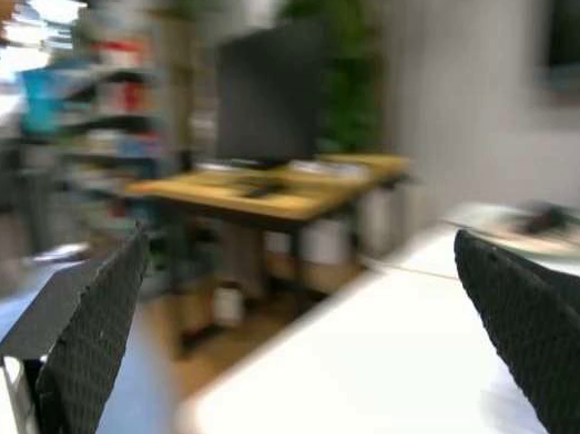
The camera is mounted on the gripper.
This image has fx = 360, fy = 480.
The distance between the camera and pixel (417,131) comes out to 2.68 metres.
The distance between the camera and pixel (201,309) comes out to 2.35 metres.
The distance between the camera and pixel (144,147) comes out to 2.70 metres.
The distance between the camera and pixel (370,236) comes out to 2.55 metres.
